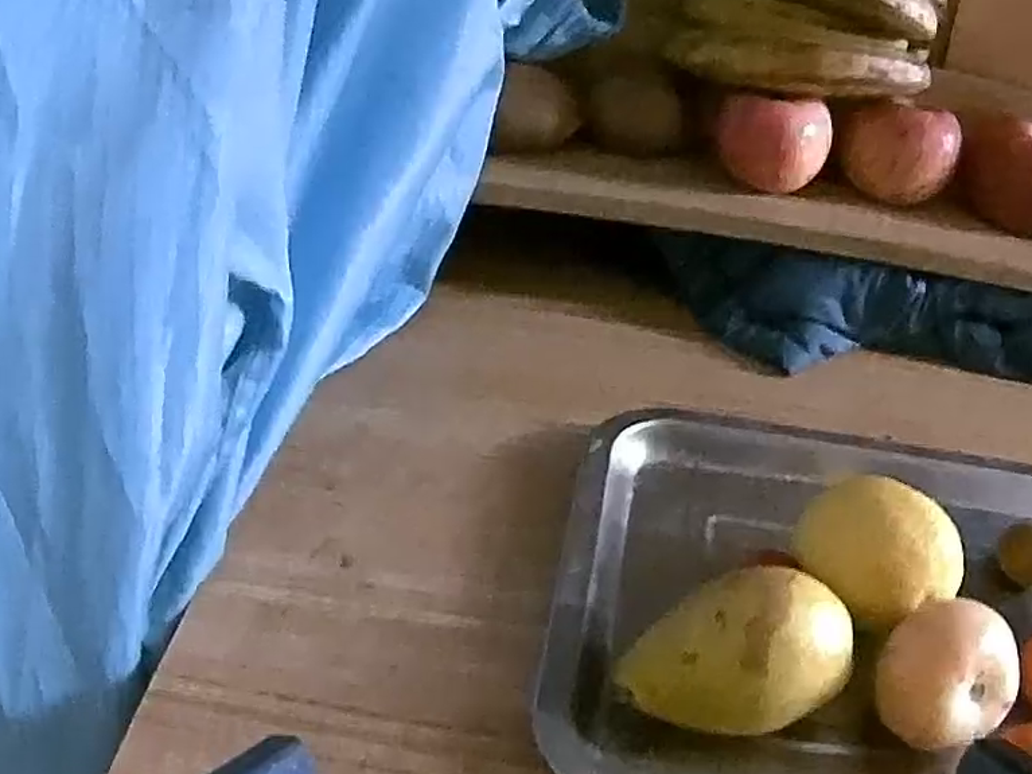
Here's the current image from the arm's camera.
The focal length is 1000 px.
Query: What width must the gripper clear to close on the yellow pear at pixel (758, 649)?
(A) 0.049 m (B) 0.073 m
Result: A
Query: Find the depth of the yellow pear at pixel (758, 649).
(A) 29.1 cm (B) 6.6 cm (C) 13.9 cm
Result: A
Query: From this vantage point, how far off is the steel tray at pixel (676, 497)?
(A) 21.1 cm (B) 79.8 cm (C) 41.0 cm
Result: C
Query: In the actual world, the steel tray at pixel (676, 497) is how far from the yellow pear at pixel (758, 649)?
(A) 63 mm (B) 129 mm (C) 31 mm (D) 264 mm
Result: B
